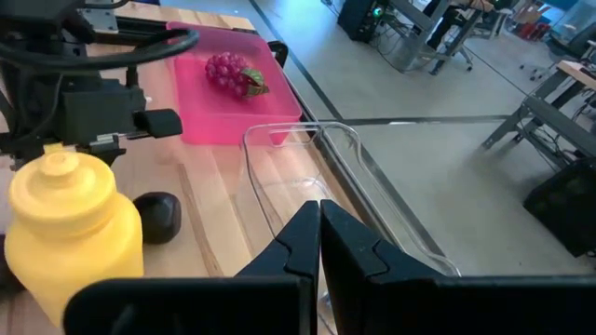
Input: distance camera pixel (x=416, y=50)
Answer in cm. Leave out the unit.
Output: 320.9
Input: distance camera pixel (x=194, y=185)
Answer in cm. Leave out the unit.
Output: 40.2
Input: distance camera pixel (x=210, y=171)
Answer in cm. Leave out the unit.
Output: 42.7
